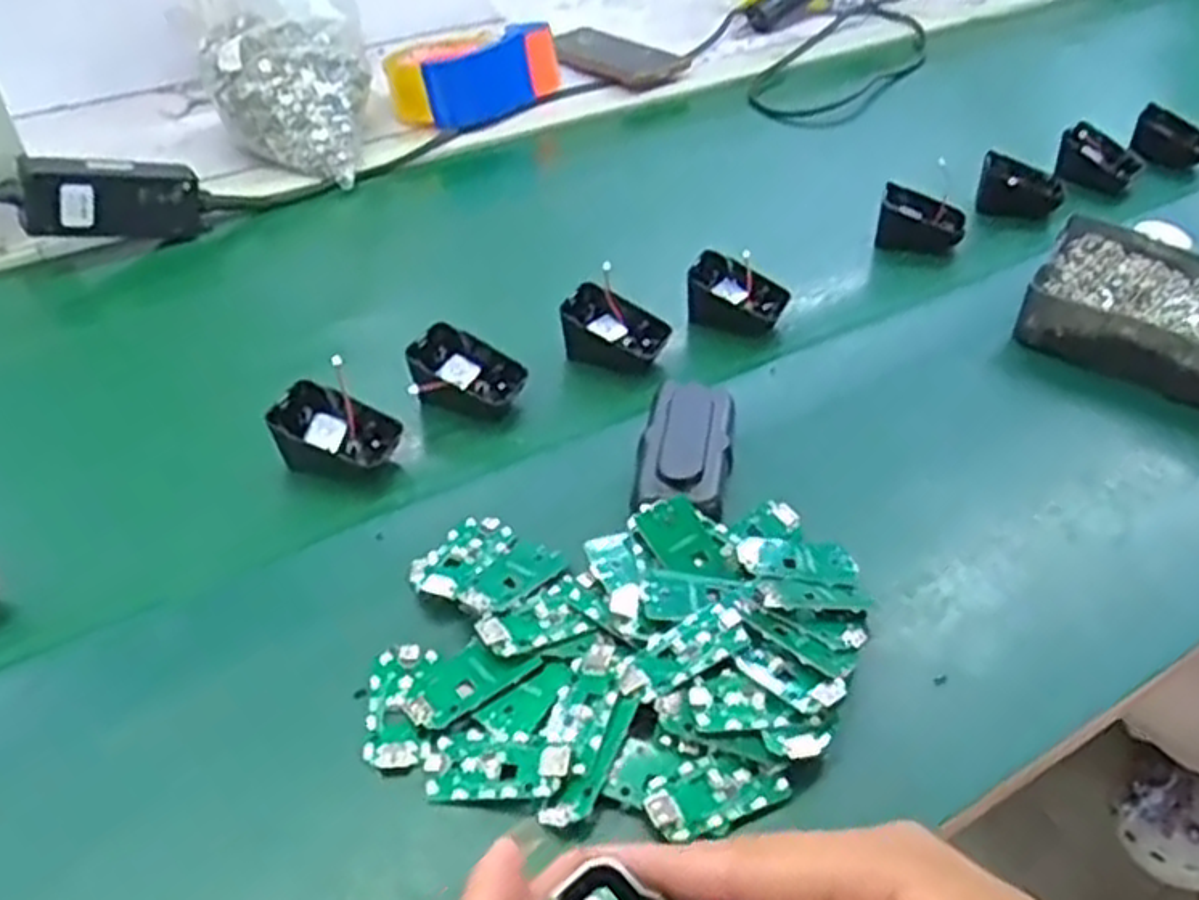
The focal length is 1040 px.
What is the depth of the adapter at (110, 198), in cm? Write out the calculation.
Endpoints: (21, 195), (201, 202)
Physical size ≈ 13.2 cm
Size in pixels = √((201 - 21)² + (202 - 195)²) = 180 px
Distance = focal length × physical size / size in pixels = 1040 × 13.2 / 180 = 76.3 cm
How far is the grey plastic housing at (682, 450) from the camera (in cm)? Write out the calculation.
Endpoints: (720, 388), (703, 513)
Physical size ≈ 7.2 cm
Size in pixels = √((720 - 703)² + (513 - 388)²) = 126 px
Distance = focal length × physical size / size in pixels = 1040 × 7.2 / 126 = 59.4 cm
